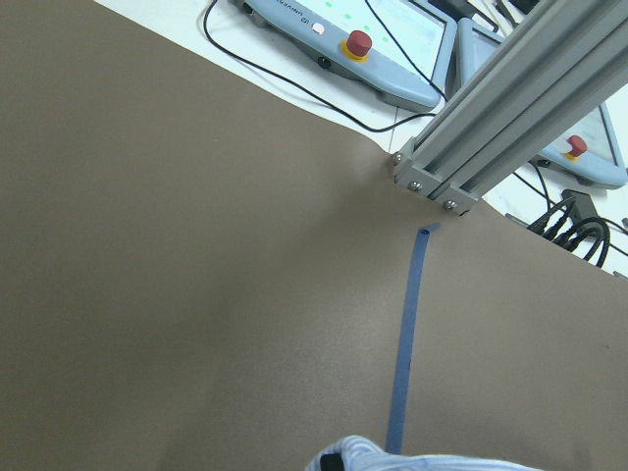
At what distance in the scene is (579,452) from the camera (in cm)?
30.4

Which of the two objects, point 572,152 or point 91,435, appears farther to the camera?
point 572,152

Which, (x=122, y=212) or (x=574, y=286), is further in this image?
(x=574, y=286)

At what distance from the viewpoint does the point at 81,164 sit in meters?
0.26

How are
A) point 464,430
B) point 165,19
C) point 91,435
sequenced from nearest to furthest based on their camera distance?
point 91,435 → point 464,430 → point 165,19

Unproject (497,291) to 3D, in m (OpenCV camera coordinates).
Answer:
(0.139, 0.041, 0.345)

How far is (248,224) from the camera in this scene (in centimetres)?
28.2

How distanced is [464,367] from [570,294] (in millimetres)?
146

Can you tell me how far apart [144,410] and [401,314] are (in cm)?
16.3

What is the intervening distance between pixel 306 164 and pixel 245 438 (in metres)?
0.18

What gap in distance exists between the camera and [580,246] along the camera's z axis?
55.1 cm

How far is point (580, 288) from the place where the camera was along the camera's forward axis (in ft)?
1.27

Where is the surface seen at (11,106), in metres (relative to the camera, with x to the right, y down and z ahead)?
(-0.170, -0.074, 0.255)

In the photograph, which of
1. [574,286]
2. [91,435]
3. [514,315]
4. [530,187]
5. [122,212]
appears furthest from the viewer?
[530,187]

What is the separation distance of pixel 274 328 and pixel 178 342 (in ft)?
0.17

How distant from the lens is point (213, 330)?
0.788ft

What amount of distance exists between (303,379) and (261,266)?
69 millimetres

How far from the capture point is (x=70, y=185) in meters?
0.25

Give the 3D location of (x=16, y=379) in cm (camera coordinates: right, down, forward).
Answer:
(-12.8, 6.1, 19.5)

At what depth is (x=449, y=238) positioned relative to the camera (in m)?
0.35

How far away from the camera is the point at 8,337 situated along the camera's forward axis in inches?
7.92

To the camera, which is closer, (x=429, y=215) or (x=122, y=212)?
(x=122, y=212)

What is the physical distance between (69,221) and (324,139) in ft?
0.60
